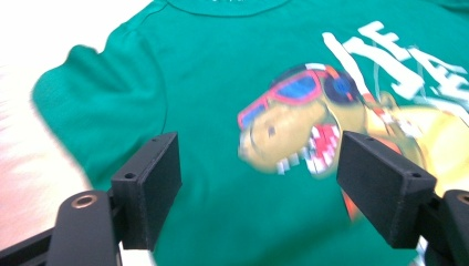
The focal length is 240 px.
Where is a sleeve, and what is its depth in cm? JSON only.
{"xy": [100, 95], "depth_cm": 18.8}
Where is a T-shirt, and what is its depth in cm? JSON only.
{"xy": [258, 75], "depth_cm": 19.5}
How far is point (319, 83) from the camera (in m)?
0.19
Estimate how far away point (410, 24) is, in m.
0.22
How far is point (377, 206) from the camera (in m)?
0.07
